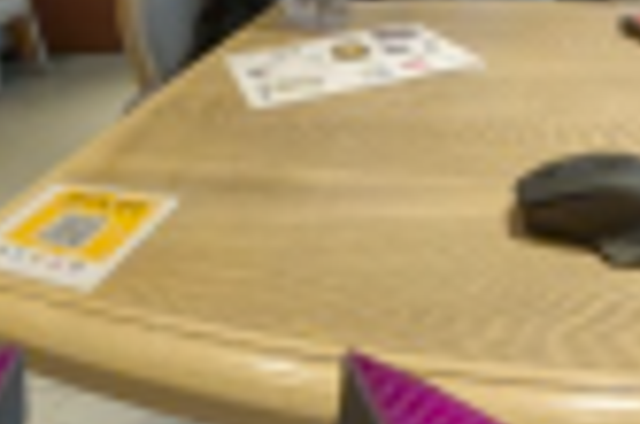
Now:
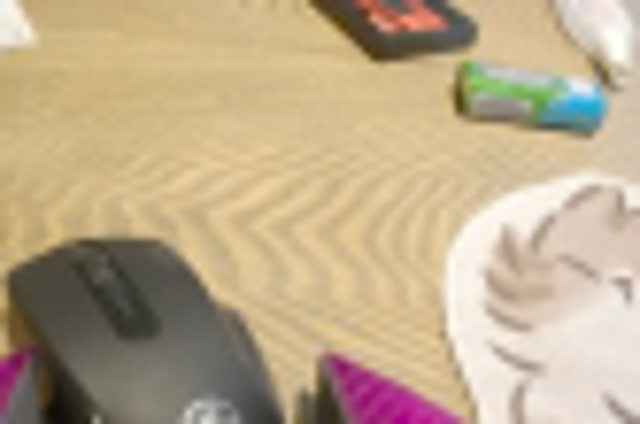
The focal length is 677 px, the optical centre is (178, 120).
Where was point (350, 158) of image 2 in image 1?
out of view
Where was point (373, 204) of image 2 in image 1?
out of view
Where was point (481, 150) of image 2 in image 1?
out of view
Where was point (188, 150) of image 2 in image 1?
[602, 104]
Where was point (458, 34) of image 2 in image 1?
out of view
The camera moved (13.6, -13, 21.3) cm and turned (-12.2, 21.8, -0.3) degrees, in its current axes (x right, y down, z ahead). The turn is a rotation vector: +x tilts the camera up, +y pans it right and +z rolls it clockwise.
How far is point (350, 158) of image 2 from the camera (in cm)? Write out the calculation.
Match in image 1: out of view, so can't triangulate
Depth by eye ≈ 31.0 cm
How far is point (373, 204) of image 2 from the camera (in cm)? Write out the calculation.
Match in image 1: out of view, so can't triangulate
Depth by eye ≈ 28.4 cm
